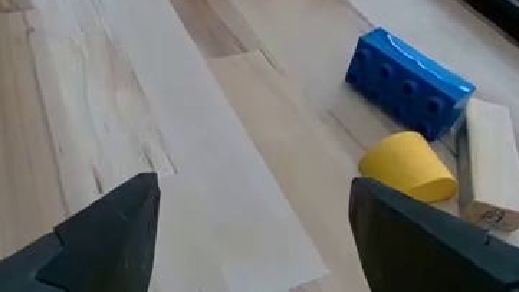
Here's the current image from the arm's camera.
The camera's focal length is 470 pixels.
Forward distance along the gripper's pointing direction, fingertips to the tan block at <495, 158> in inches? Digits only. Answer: 4.4
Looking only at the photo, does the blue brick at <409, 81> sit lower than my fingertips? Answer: no
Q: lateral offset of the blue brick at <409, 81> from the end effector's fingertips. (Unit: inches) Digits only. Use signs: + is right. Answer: 3.7
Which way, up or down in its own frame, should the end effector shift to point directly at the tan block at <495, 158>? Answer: down
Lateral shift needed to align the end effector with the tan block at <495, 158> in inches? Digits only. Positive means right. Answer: 5.0
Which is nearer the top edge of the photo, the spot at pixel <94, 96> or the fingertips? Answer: the spot at pixel <94, 96>
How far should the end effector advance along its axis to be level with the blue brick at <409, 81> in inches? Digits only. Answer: 5.7
